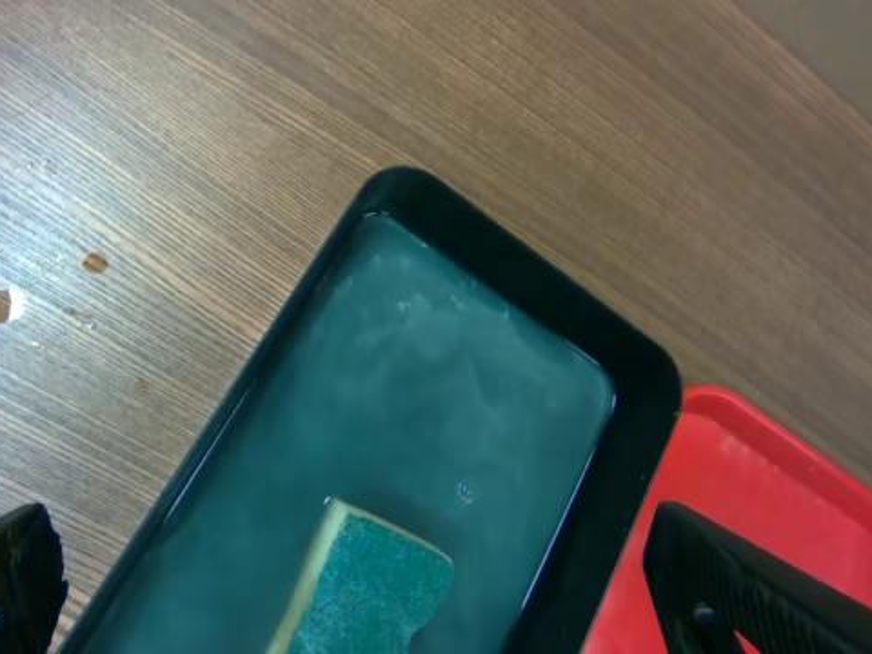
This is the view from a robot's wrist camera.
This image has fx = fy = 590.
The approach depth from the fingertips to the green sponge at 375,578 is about 3.9 in.
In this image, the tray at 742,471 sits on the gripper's right.
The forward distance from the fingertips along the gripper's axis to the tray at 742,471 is 7.5 in.
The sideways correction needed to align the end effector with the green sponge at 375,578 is 0.4 in right.
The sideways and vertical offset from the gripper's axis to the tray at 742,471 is 8.7 in right and 5.8 in down.
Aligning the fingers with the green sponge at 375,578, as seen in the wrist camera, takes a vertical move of 4.9 in down.
